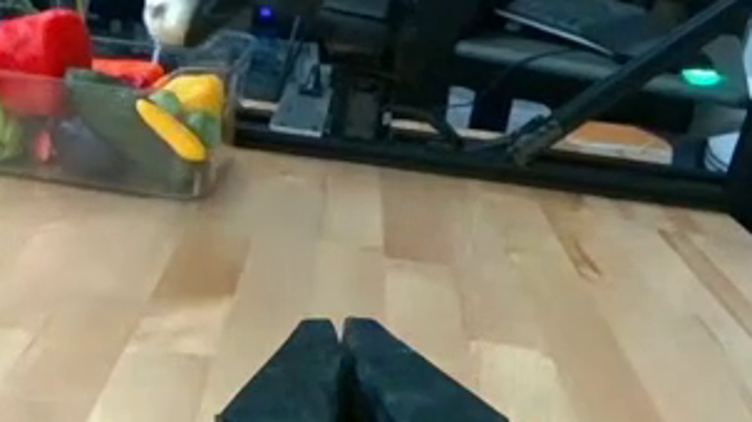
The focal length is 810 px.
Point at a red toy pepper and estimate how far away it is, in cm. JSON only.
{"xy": [38, 43], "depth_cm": 60.2}
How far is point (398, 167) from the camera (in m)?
0.748
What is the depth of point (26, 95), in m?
0.606
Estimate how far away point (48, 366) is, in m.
0.398
